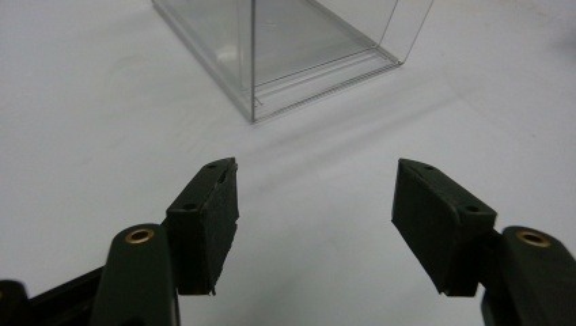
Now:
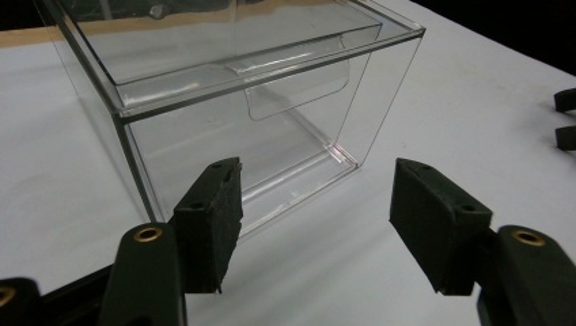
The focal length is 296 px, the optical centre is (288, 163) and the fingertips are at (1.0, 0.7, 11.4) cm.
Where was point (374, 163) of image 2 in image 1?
[415, 63]
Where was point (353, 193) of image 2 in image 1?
[396, 83]
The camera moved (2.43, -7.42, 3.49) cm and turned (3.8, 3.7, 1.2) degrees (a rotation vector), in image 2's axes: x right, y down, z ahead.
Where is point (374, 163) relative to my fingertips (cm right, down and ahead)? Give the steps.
Match in image 1: (415, 63)
Lens distortion: small
Corrected for the turn = (415, 63) rotated by (-3.8, -3.7, -1.2) degrees = (389, 84)
Disparity in y = 84 - 163 = -79 px
Pixels from centre = 84 - 163 = -79 px
Depth = (focal length · move down - pixels from centre · move ahead) / disparity = (296 · (-7.42) - (-79) · 3.49) / (-79) = (-2196.32 - (-275.71)) / (-79) = -1920.61 / (-79) = 24.3 cm
Right of the camera = (x - centre x) · depth / focal length = (374 - 288) · 24.3 / 296 = 7.1 cm
Down from the camera = (y - centre y) · depth / focal length = (163 - 163) · 24.3 / 296 = 0.0 cm
From the fingertips = (right, down, depth) - fingertips = (7.1, 0.0, 24.3) - (1.0, 0.7, 11.4) = (6.1, -0.7, 12.9) cm
Between the fingers? no
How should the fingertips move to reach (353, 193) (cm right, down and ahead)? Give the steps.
Match in image 1: (396, 83)
Lens distortion: small
Corrected for the turn = (396, 83) rotated by (-3.8, -3.7, -1.2) degrees = (372, 103)
Disparity in y = 103 - 193 = -90 px
Pixels from centre = 103 - 163 = -60 px
Depth = (focal length · move down - pixels from centre · move ahead) / disparity = (296 · (-7.42) - (-60) · 3.49) / (-90) = (-2196.32 - (-209.4)) / (-90) = -1986.92 / (-90) = 22.1 cm
Right of the camera = (x - centre x) · depth / focal length = (353 - 288) · 22.1 / 296 = 4.9 cm
Down from the camera = (y - centre y) · depth / focal length = (193 - 163) · 22.1 / 296 = 2.2 cm
From the fingertips = (right, down, depth) - fingertips = (4.9, 2.2, 22.1) - (1.0, 0.7, 11.4) = (3.9, 1.5, 10.7) cm
Between the fingers? no
